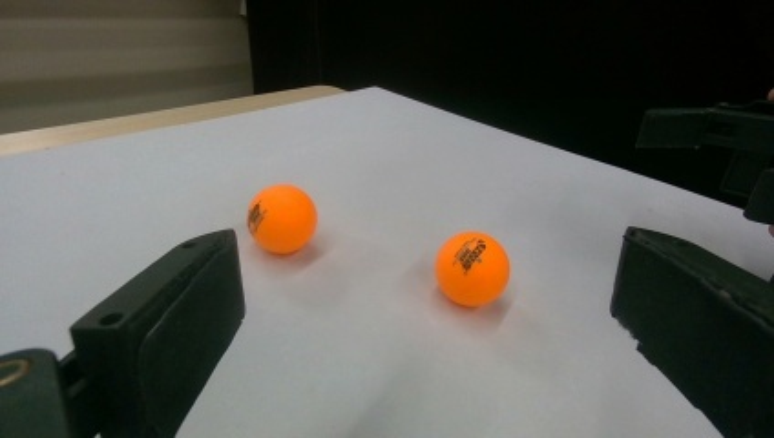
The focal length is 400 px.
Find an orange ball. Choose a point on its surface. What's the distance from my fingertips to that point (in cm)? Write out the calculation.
Where the fingertips would meet: pixel (423, 241), depth ≈ 11.2 cm
Orange ball: pixel (280, 212), depth ≈ 21.4 cm
Ahead = object depth - fingertip depth = 21.4 - 11.2 = 10.2 cm
Right of the fingertips ≈ -6.8 cm
Down from the fingertips ≈ -1.0 cm
Straight-line distance = sqrt(ahead^2 + right^2 + down^2) = sqrt(10.2^2 + (-6.8)^2 + (-1.0)^2) = 12.3 cm
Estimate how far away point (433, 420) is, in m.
0.160
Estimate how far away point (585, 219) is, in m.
0.325
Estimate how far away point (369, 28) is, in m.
1.112
